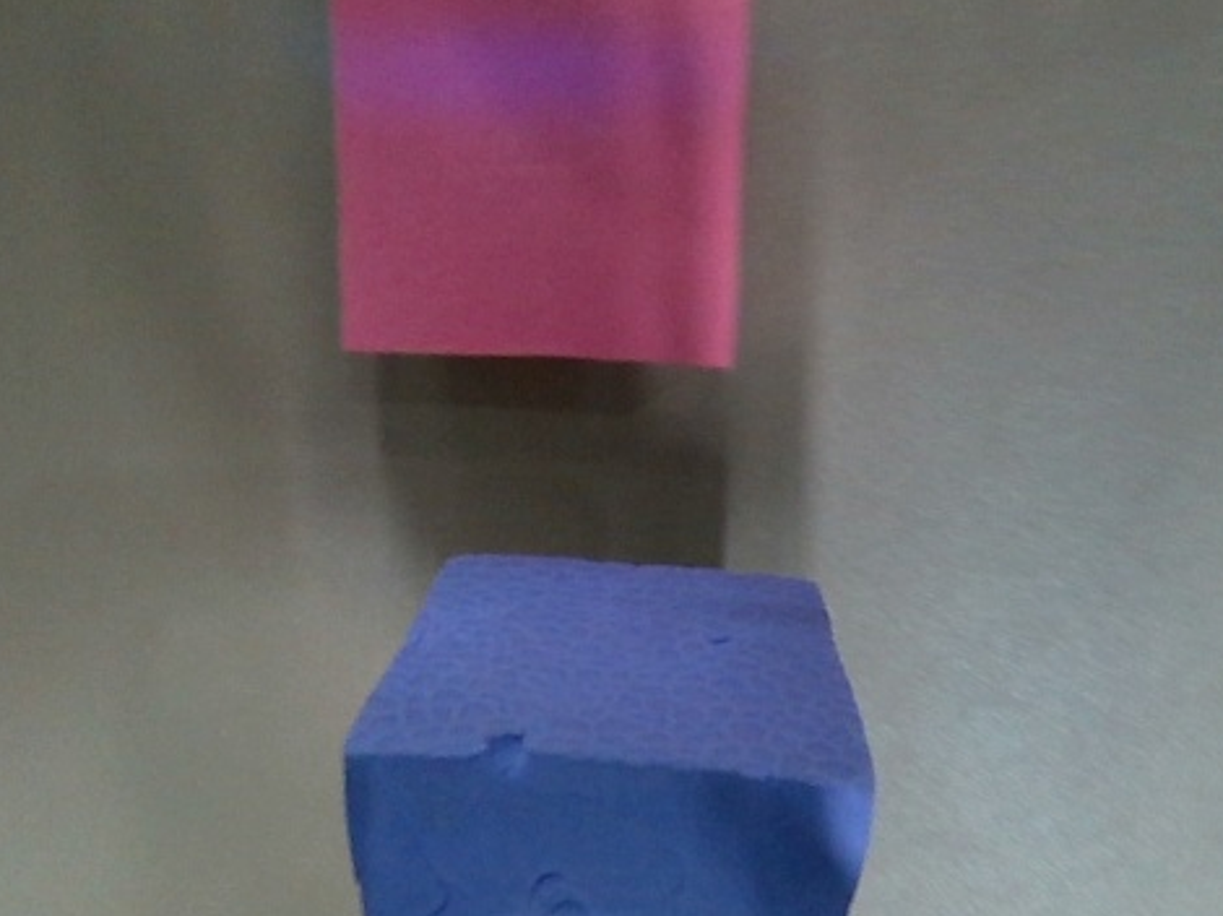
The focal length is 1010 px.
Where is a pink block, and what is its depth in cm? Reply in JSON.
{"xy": [539, 84], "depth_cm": 14.0}
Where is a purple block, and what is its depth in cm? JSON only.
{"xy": [610, 774], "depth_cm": 10.9}
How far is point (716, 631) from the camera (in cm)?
14.3
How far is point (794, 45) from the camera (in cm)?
19.4
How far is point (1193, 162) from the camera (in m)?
0.19
